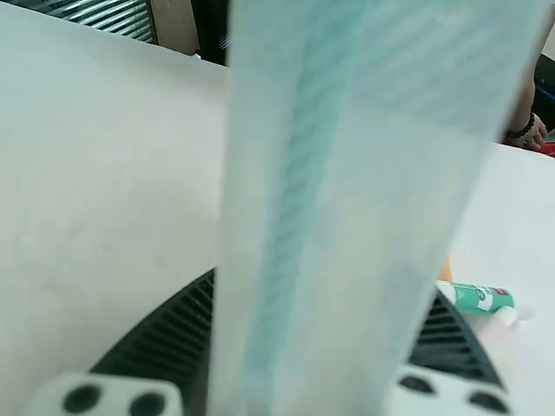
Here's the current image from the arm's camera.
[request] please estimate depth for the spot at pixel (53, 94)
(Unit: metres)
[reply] 0.384 m
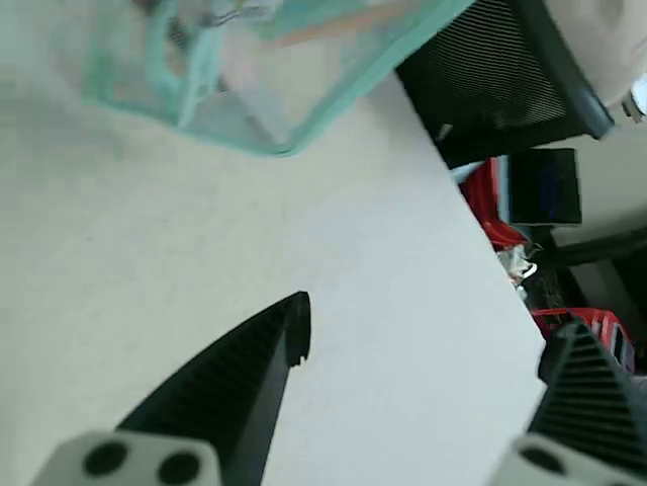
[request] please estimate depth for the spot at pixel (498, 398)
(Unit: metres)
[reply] 0.505 m
